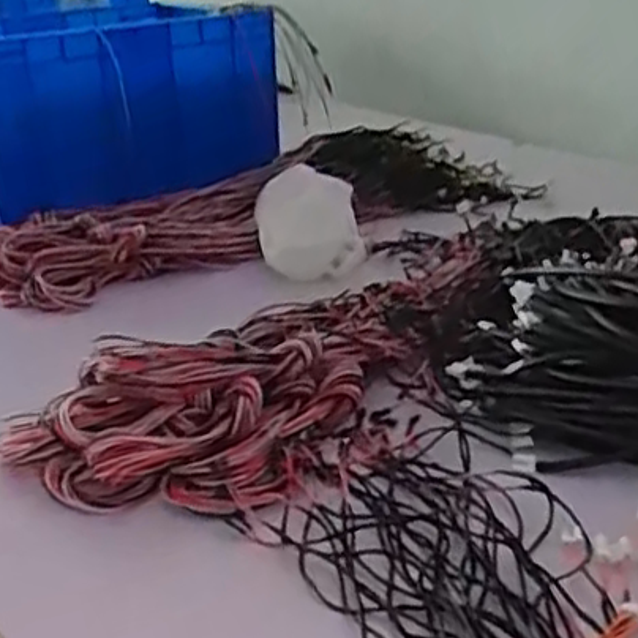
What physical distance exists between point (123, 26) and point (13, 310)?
0.457 meters

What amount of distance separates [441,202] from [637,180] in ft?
1.179

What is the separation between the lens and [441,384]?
0.836 m

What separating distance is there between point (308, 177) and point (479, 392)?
478mm

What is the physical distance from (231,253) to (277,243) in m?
0.082

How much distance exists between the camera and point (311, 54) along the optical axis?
1597mm

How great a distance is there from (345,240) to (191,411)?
40.6 centimetres

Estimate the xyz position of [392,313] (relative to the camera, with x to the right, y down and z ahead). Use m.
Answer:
(0.074, -0.005, 0.928)

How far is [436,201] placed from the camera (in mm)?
1371

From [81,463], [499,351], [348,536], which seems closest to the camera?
[348,536]

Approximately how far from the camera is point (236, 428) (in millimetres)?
762

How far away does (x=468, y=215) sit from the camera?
4.118 ft

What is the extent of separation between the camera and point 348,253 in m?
1.118

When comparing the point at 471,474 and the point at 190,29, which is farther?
the point at 190,29

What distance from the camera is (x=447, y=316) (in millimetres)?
919

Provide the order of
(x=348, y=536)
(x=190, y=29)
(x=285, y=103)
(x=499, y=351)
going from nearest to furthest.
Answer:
(x=348, y=536) → (x=499, y=351) → (x=190, y=29) → (x=285, y=103)

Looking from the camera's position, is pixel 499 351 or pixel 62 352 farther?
pixel 62 352

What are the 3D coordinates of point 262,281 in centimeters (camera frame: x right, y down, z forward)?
(-7.0, -4.6, 115.8)

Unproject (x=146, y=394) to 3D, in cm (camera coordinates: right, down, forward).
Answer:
(-14.6, 6.4, 77.7)

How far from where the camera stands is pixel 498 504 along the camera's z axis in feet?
2.212

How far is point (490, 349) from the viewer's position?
851 mm

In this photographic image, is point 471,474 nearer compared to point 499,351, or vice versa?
point 471,474

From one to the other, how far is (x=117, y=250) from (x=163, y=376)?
0.395 metres
